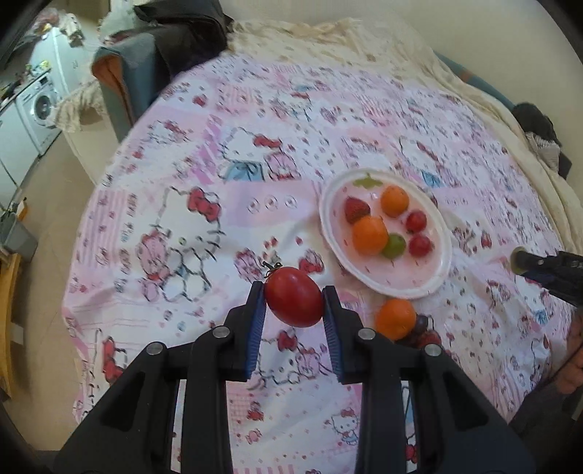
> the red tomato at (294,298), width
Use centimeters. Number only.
3.4
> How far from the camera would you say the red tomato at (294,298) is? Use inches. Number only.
4.0
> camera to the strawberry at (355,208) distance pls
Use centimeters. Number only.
26.7
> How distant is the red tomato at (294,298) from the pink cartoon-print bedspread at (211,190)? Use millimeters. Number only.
194
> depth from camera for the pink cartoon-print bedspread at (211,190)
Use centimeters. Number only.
25.0
